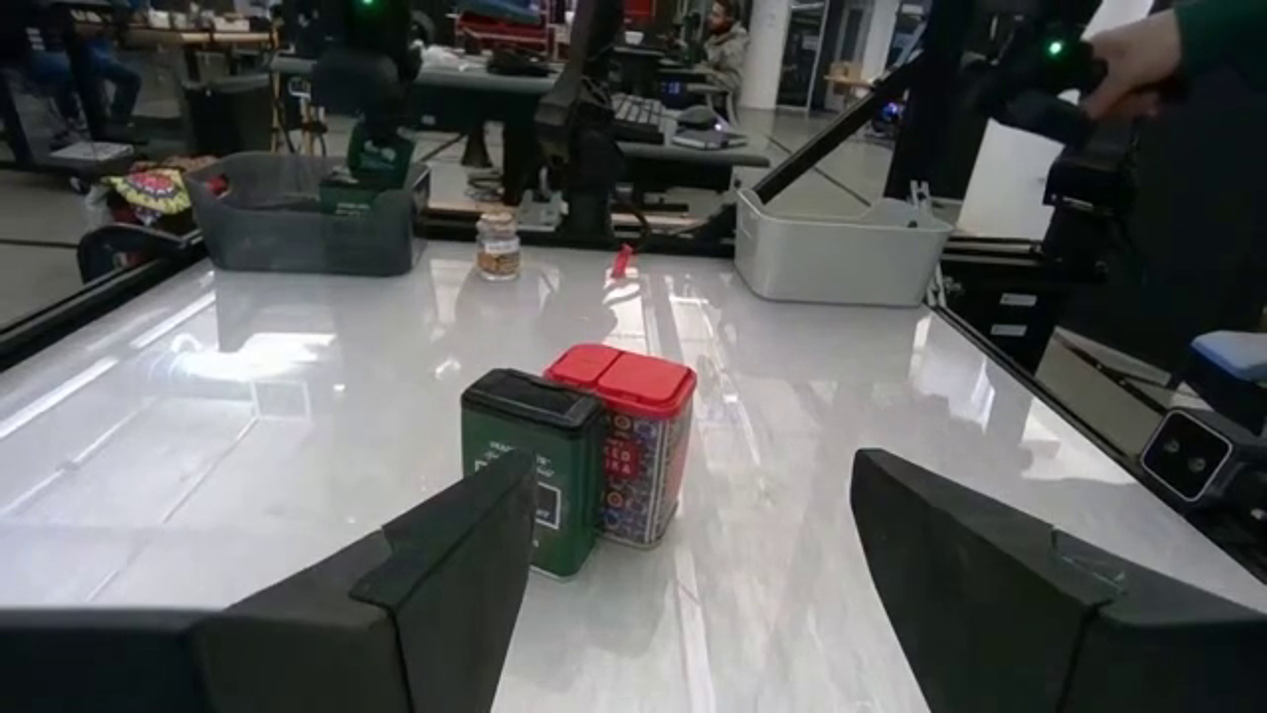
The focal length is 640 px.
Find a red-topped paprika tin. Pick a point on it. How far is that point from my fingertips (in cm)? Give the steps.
Where the fingertips would meet: pixel (698, 474), depth ≈ 11.0 cm
Red-topped paprika tin: pixel (644, 385), depth ≈ 29.0 cm
Ahead = object depth - fingertip depth = 29.0 - 11.0 = 18.0 cm
Right of the fingertips ≈ -0.8 cm
Down from the fingertips ≈ -0.9 cm
Straight-line distance = sqrt(ahead^2 + right^2 + down^2) = sqrt(18.0^2 + (-0.8)^2 + (-0.9)^2) = 18.0 cm
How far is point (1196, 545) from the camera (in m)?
0.351
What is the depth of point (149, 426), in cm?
37.1
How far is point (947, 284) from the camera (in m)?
0.790
